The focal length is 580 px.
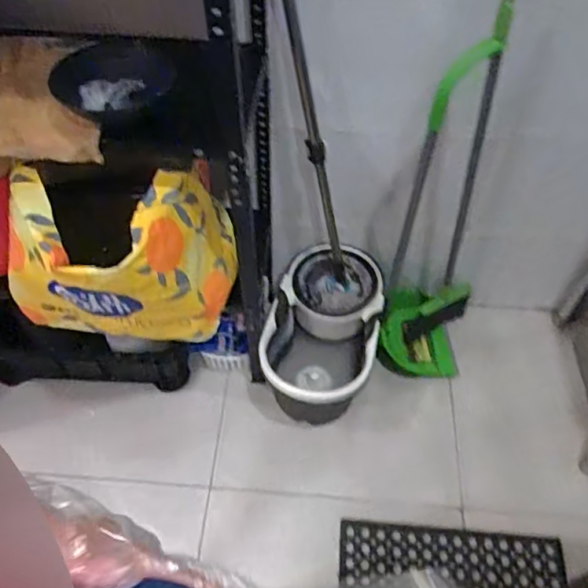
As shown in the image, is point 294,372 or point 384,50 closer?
point 384,50

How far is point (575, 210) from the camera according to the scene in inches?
56.75

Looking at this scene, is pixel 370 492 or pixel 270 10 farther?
pixel 370 492

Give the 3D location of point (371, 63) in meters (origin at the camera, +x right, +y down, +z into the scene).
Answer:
(0.158, -0.470, 1.173)

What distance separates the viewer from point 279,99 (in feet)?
3.965

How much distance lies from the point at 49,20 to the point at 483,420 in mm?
1265

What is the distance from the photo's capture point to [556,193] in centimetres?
142.1

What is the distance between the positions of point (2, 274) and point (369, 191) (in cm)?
85.2

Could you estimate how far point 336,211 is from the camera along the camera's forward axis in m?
1.460

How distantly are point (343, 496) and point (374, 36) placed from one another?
1017 millimetres

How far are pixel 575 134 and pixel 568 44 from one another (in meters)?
0.227

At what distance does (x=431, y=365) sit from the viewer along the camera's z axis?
159.0 centimetres

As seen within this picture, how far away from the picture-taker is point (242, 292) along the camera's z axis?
149.9cm

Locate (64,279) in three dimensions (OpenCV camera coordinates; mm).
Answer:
(-361, -23, 908)

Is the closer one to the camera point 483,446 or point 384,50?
point 384,50

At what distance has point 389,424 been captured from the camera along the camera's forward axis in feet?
4.852

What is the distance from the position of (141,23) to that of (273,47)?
251 millimetres

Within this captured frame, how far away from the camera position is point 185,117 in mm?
966

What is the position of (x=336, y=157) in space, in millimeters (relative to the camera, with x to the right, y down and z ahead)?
(96, -312, 1317)

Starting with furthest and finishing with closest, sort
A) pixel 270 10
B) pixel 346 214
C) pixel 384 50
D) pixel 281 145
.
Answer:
pixel 346 214 > pixel 281 145 > pixel 384 50 > pixel 270 10

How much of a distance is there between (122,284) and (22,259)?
0.623 ft

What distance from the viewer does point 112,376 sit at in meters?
1.533

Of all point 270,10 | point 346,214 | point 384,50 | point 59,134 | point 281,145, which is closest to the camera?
point 59,134
